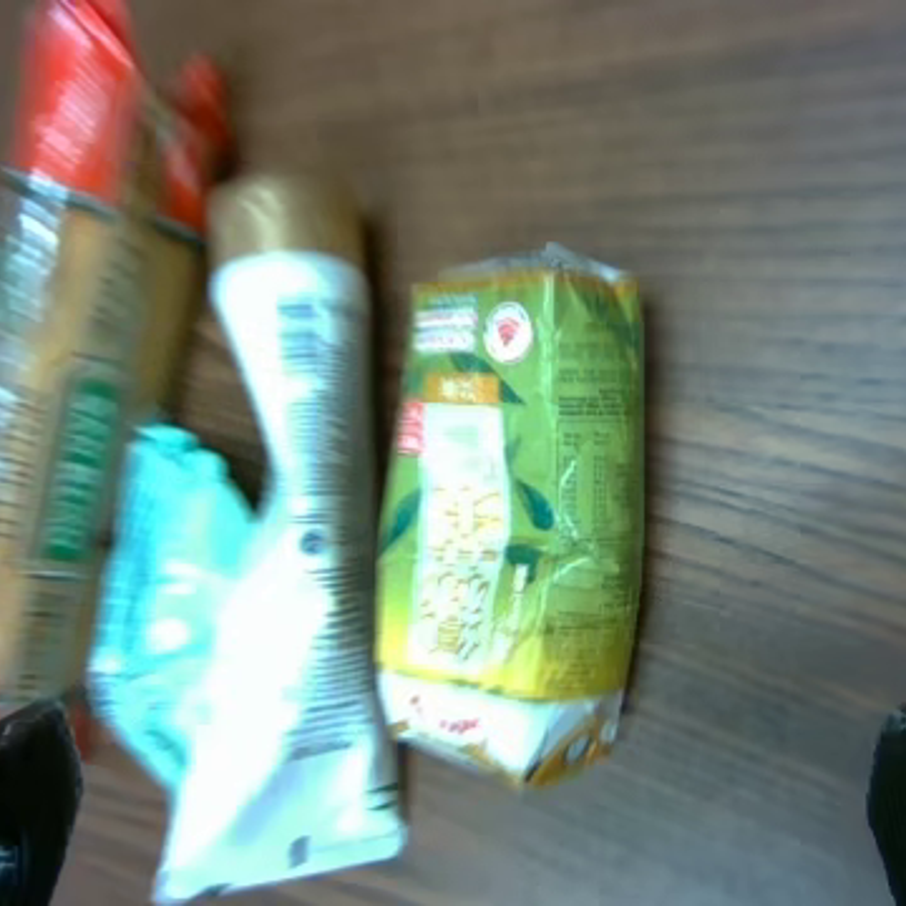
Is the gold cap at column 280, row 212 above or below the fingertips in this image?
above

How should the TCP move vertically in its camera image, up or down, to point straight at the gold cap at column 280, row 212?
up

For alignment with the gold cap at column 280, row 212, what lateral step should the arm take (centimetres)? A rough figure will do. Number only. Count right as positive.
-6

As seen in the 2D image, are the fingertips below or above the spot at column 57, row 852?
above

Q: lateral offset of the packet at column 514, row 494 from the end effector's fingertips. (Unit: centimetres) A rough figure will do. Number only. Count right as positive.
1

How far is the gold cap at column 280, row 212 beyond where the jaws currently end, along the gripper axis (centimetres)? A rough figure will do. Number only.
17

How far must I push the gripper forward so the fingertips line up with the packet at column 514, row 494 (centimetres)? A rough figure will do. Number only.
11

